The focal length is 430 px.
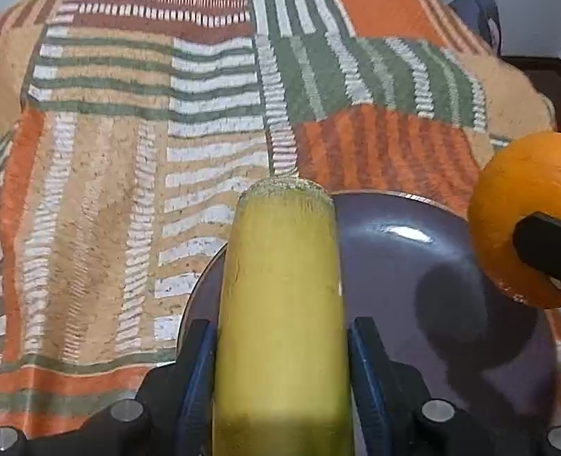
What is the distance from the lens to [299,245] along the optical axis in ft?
0.405

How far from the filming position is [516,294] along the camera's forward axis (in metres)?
0.144

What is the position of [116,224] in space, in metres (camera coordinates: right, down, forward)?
(-0.103, -0.002, 0.255)

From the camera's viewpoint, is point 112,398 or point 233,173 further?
point 233,173

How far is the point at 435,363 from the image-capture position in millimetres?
202

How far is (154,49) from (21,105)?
127 mm

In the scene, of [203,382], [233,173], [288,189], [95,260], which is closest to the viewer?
[203,382]

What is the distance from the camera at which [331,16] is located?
16.17 inches

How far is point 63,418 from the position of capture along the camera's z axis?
0.582 feet

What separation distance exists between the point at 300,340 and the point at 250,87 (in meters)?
0.280

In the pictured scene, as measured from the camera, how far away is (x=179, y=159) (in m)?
0.307

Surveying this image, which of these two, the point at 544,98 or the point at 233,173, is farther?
the point at 544,98

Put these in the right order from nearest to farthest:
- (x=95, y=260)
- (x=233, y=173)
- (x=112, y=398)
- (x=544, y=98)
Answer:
(x=112, y=398)
(x=95, y=260)
(x=233, y=173)
(x=544, y=98)

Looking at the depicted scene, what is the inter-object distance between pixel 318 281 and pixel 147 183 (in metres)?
0.202

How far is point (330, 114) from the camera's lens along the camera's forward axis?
325mm

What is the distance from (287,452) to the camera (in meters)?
0.088

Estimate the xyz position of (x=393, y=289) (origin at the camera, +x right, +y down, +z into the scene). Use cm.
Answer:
(6.1, 3.4, 22.6)

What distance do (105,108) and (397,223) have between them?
0.743ft

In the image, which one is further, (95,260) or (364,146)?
(364,146)

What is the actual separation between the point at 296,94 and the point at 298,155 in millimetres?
70

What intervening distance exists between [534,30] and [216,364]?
206.7 centimetres

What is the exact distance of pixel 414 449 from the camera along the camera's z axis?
70 millimetres

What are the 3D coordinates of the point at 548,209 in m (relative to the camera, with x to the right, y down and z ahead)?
(0.090, -0.006, 0.123)
